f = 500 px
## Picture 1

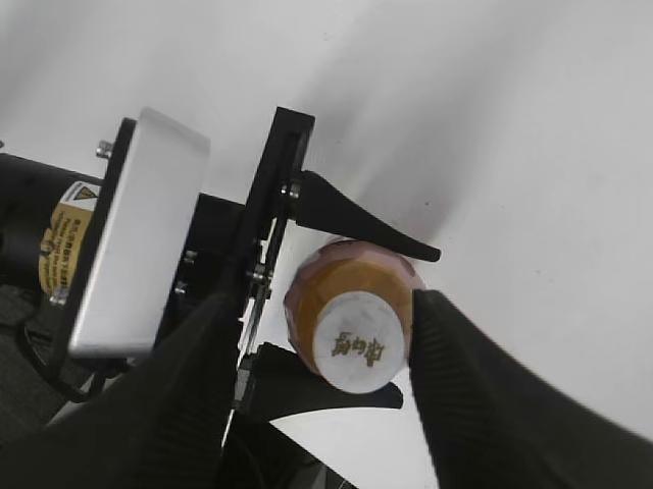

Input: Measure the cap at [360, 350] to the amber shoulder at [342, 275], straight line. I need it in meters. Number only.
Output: 0.047
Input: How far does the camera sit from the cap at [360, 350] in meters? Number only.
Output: 0.160
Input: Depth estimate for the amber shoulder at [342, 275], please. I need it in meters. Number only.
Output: 0.202
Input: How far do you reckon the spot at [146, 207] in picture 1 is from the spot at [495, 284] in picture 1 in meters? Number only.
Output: 0.294
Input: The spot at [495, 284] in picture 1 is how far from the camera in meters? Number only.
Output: 0.373
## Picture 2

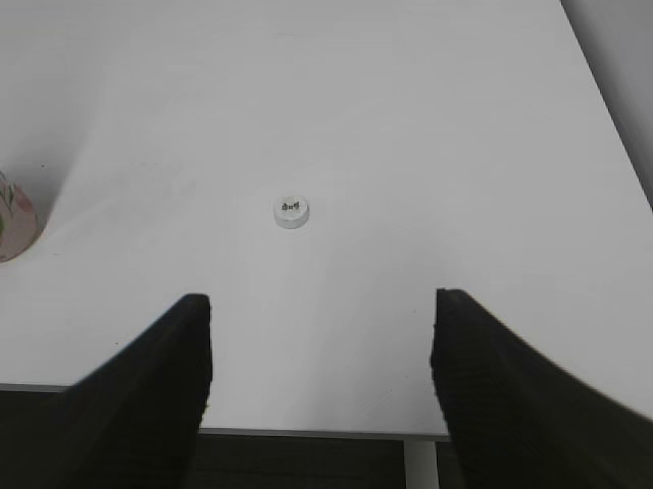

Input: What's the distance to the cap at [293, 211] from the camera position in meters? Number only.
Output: 0.418
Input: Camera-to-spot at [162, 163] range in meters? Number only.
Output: 0.470
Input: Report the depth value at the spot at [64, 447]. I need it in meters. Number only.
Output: 0.064
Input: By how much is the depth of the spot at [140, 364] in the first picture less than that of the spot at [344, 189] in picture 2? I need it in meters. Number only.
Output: 0.362
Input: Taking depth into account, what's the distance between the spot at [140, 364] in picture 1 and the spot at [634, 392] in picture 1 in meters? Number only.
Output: 0.389
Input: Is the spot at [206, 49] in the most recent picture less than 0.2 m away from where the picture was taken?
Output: no
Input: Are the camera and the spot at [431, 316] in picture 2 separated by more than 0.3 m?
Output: yes
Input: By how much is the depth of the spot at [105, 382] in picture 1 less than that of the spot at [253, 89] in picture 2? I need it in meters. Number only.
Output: 0.285
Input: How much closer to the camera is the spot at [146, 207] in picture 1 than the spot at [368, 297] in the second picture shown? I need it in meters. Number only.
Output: 0.243
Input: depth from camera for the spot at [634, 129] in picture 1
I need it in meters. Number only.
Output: 0.363
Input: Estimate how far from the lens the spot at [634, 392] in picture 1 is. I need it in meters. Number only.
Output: 0.365
